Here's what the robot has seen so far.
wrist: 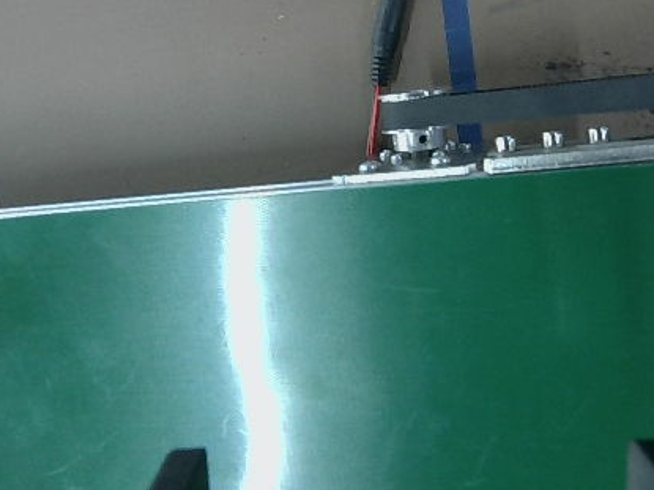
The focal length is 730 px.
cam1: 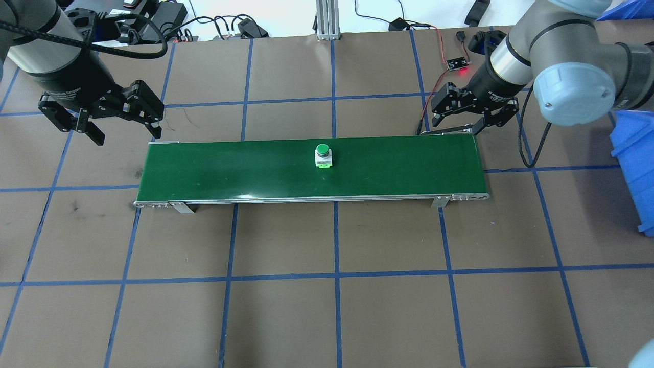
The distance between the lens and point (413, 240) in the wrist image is 24.0 centimeters.
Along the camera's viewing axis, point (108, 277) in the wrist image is 28.0 centimeters out.
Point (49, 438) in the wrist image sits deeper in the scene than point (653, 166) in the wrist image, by 9.3 centimeters.
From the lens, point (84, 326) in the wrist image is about 28.8 centimeters away.
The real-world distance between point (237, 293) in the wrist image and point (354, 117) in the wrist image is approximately 9.4 centimeters.
